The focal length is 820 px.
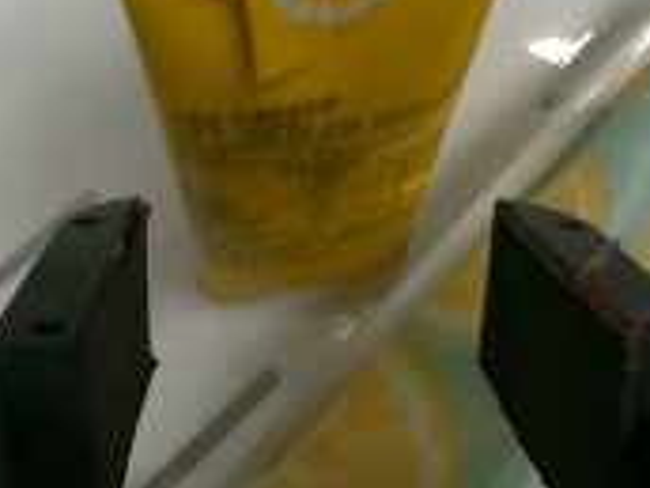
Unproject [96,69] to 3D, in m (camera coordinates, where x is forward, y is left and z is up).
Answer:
(0.191, 0.055, 0.042)

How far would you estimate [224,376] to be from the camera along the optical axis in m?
0.173

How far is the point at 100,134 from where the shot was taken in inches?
7.29

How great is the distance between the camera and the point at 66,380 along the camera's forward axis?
7.2 cm

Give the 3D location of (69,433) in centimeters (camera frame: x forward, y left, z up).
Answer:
(7.4, 2.3, -1.7)

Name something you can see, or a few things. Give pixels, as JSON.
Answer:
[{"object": "yellow drink carton", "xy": [311, 9]}]

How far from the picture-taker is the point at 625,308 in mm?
79

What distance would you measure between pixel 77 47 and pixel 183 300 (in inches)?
2.70

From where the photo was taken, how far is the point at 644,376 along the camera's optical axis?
0.075m

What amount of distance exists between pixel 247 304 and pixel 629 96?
0.277 ft

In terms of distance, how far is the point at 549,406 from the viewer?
3.47 inches

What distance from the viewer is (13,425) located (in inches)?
2.86

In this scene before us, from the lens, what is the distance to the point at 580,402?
0.271 feet
